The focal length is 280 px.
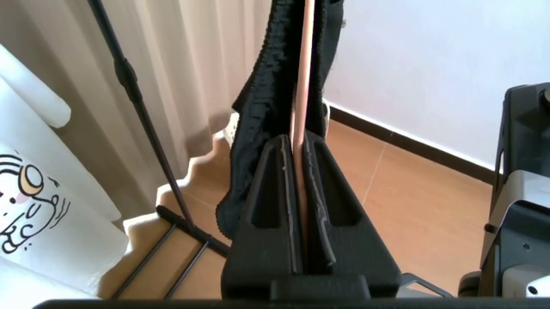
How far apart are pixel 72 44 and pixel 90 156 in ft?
0.992

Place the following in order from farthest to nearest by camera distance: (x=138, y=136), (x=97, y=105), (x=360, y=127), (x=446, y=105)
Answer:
(x=360, y=127), (x=446, y=105), (x=138, y=136), (x=97, y=105)

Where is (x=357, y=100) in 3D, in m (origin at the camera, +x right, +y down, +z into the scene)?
(0.442, -0.279, 1.466)

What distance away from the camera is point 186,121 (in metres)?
1.191

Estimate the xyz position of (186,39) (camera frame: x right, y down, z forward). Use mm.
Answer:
(-282, -372, 908)

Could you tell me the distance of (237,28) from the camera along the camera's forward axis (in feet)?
3.888

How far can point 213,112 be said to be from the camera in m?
1.329

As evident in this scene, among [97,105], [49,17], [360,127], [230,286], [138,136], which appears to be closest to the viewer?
[230,286]

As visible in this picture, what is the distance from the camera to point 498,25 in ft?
3.086

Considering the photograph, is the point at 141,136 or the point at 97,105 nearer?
the point at 97,105

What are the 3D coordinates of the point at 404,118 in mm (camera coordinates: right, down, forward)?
(647, -178, 1382)

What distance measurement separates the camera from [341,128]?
1.597 m

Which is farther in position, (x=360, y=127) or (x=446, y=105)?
(x=360, y=127)

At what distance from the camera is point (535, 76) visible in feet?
3.243

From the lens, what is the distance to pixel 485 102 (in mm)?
1131

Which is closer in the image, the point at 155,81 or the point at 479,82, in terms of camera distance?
the point at 155,81

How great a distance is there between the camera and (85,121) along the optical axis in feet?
2.355

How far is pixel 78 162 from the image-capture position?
69.2 cm

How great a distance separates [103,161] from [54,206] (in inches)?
13.29

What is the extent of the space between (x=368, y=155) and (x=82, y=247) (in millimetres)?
1279

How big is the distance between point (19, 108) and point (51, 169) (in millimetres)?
128

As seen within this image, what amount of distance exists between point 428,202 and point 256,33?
1147 mm

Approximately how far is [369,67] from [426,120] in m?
0.372
